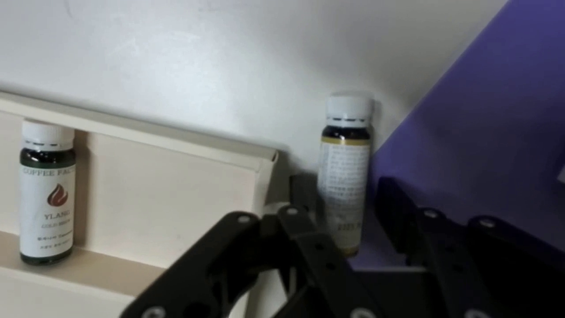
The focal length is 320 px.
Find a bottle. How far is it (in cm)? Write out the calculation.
Location: (344, 172)
Edges: (317, 171), (366, 177)
Span in the image = √((366 - 317)² + (177 - 171)²) = 49 px
Physical span ≈ 2.3 cm
Distance from the camera = focal length · physical span / span in the image = 320 · 2.3 / 49 = 15.0 cm
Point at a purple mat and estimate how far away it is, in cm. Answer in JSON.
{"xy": [485, 111], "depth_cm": 16.1}
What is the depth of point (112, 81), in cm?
17.2
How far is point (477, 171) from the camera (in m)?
0.168
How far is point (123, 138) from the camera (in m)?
0.167
